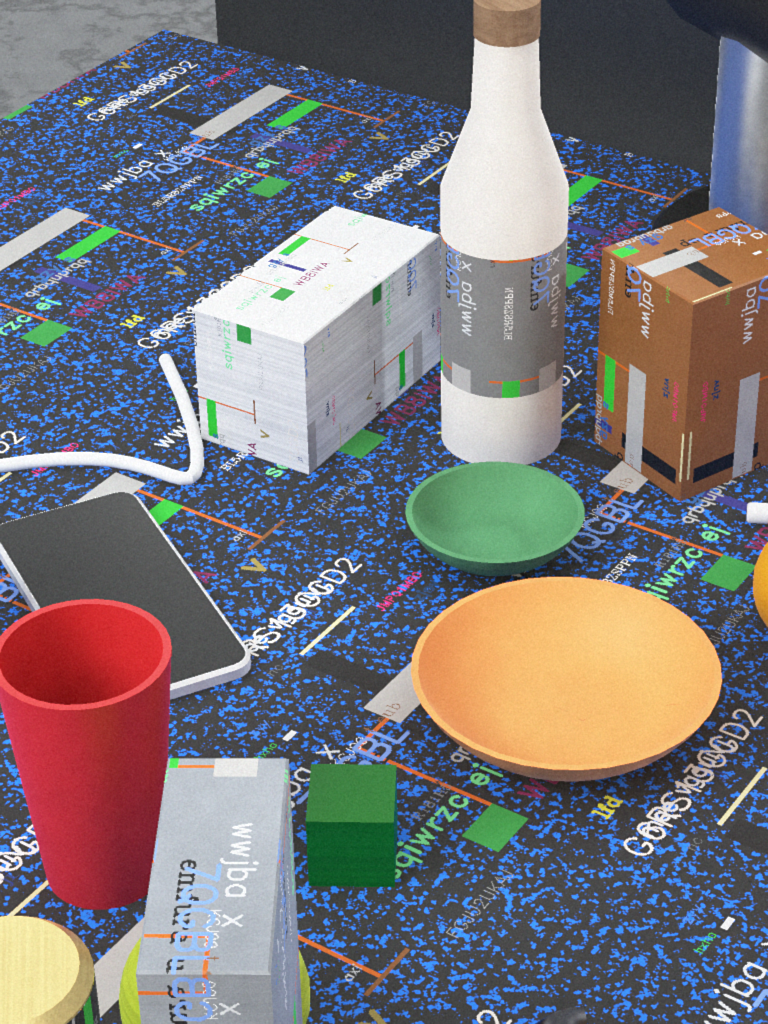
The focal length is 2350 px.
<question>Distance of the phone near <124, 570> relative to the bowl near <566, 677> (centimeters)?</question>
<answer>21.2cm</answer>
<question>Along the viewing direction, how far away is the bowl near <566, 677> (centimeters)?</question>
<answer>101.1cm</answer>
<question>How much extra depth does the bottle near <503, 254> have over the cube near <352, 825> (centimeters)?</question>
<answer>19.2cm</answer>
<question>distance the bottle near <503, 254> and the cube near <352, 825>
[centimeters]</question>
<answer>31.3cm</answer>
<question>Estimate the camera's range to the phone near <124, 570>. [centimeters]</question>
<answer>107.4cm</answer>
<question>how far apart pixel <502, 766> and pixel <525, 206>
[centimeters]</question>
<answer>27.9cm</answer>
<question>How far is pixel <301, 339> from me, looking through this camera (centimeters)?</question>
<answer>111.0cm</answer>
